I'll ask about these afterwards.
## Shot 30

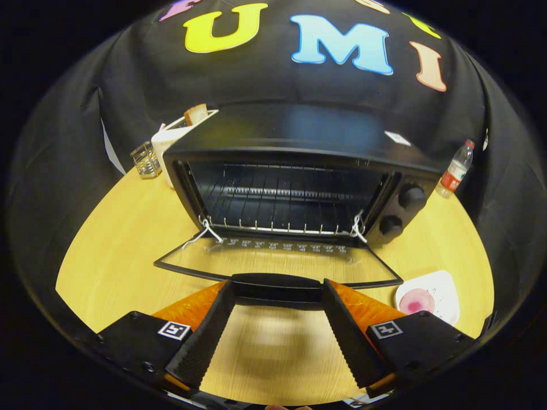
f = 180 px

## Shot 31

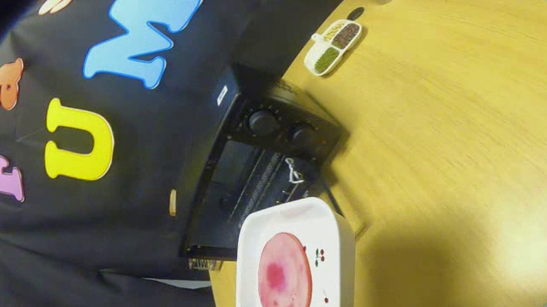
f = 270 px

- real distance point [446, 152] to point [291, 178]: 23.6 centimetres
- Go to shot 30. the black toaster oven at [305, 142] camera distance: 14.3 centimetres
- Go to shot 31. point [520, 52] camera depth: 19.2 centimetres
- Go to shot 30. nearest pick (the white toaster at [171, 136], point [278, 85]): the white toaster at [171, 136]
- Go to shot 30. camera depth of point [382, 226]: 17.5 centimetres
